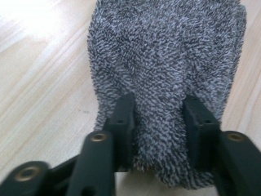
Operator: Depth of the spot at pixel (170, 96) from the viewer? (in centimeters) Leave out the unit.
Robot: 9.4
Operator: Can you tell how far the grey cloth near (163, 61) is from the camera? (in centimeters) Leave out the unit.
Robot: 10.4
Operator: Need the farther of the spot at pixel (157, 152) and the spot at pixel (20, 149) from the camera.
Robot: spot at pixel (20, 149)
